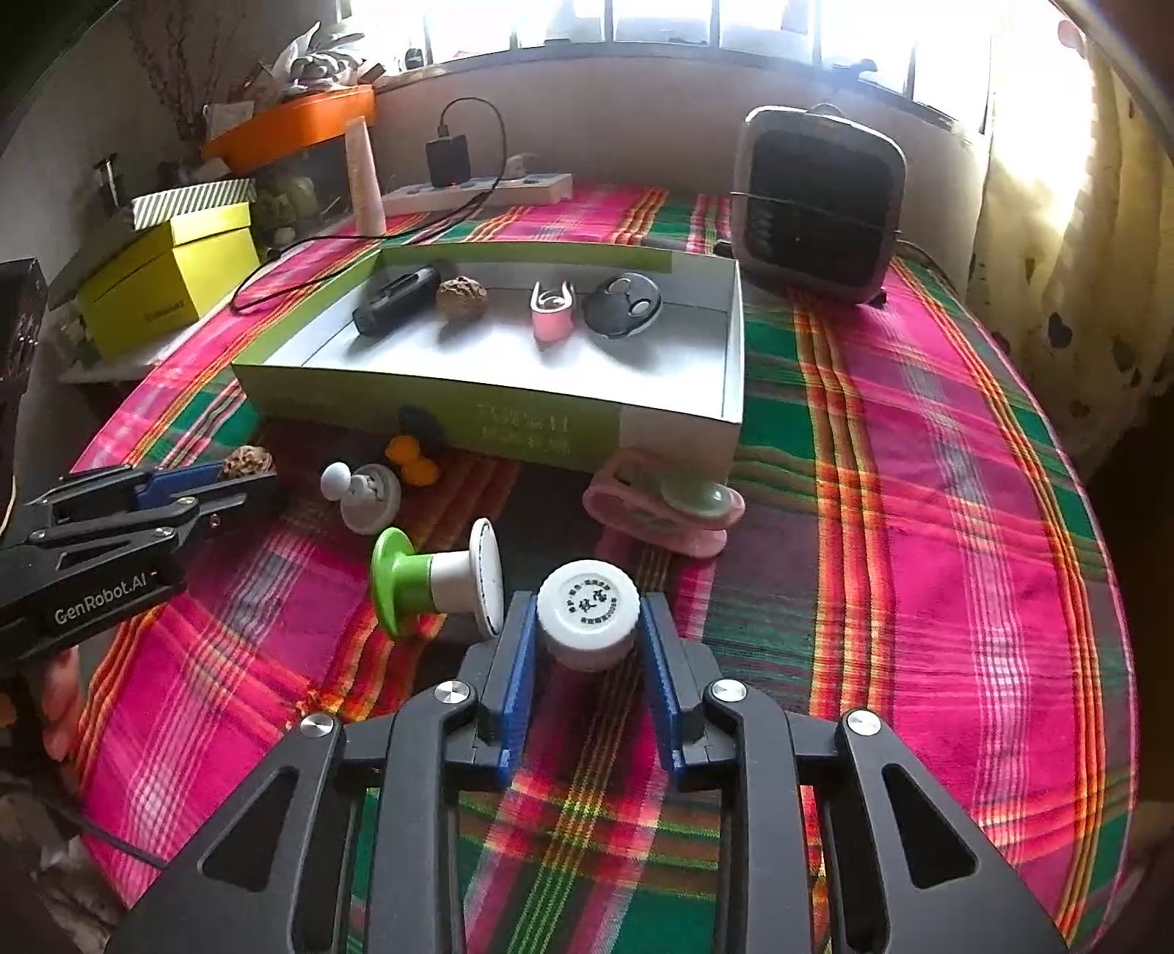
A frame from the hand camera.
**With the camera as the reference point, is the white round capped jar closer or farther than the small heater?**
closer

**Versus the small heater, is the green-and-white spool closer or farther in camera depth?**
closer

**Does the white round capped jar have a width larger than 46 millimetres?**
No.

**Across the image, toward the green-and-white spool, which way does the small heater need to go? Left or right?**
left

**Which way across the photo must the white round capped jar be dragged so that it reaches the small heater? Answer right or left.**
right

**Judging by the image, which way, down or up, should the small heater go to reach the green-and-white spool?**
down

